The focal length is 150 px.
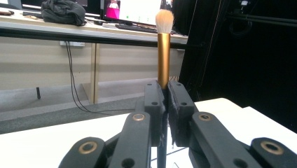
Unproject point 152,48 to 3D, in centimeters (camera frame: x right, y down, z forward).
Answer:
(3.8, -37.9, 163.1)

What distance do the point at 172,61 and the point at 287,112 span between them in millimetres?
1178

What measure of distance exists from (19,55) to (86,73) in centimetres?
47.5

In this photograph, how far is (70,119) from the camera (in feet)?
4.333

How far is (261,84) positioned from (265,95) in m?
0.083

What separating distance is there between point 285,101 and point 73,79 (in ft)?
5.157

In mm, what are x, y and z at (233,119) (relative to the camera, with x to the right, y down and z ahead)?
(266, 111, 474)

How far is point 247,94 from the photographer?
46.39 inches

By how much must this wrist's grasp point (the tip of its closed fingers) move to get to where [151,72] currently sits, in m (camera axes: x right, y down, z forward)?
(0.024, -0.143, 1.680)

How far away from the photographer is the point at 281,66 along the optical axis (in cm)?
97.0

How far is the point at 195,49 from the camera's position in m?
1.340

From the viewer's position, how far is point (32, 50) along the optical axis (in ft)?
3.498

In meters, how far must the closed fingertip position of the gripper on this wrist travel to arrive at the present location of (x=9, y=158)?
0.317

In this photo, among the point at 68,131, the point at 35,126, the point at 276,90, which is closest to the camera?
the point at 68,131

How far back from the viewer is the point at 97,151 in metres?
0.054

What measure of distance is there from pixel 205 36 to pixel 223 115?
3.540 ft

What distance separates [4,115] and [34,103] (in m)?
0.226

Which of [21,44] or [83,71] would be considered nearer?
[21,44]

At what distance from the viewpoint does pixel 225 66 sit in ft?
4.432

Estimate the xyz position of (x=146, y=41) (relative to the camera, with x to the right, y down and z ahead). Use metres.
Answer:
(-0.019, -0.306, 1.079)

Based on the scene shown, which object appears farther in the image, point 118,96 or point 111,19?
point 118,96

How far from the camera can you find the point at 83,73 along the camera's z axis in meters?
1.348

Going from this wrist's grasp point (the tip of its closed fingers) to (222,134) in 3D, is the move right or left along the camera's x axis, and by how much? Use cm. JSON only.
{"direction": "right", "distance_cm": 1.9}

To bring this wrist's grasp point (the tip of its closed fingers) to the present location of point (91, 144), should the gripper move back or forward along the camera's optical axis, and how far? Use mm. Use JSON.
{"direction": "back", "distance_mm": 56}

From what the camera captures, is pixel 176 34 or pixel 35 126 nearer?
pixel 35 126

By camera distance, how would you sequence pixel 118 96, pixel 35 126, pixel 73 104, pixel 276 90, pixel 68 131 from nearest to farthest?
1. pixel 68 131
2. pixel 276 90
3. pixel 35 126
4. pixel 73 104
5. pixel 118 96

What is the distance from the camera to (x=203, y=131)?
0.061 metres
